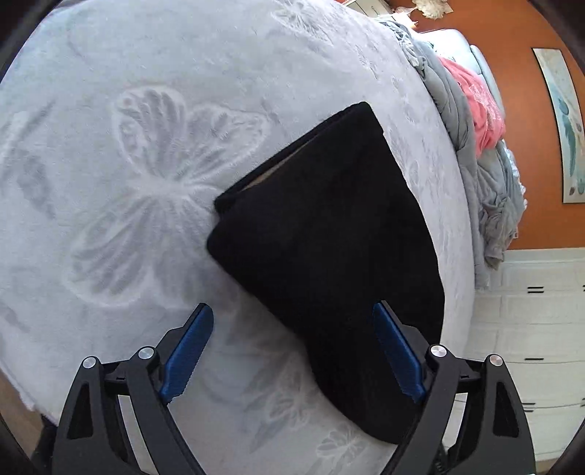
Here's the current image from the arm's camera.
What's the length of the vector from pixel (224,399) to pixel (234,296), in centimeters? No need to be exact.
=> 6 cm
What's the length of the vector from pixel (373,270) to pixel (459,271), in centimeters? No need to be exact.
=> 66 cm
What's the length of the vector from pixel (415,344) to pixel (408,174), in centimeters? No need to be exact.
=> 28 cm
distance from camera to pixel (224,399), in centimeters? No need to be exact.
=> 11 cm
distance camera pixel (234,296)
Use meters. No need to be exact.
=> 0.12 m
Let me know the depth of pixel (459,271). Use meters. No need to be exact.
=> 0.61 m
